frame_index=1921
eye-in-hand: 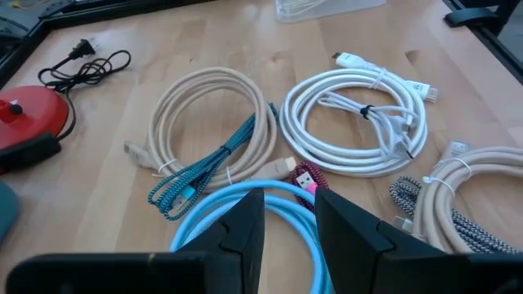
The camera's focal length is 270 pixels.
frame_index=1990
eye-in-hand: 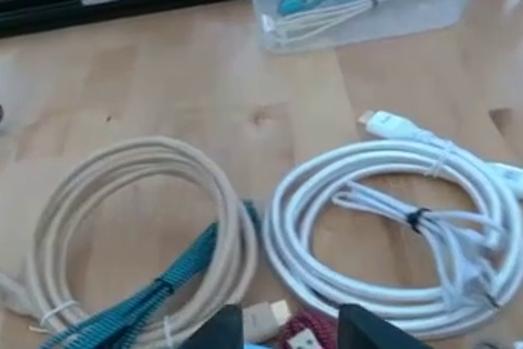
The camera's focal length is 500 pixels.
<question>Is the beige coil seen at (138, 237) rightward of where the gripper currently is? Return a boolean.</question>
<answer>False</answer>
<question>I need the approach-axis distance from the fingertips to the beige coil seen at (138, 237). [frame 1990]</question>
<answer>Roughly 0.211m</answer>
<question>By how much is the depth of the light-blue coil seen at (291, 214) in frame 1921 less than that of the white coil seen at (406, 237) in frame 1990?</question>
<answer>0.073m</answer>
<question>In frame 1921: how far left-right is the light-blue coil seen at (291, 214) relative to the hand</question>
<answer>Right by 0.013m</answer>
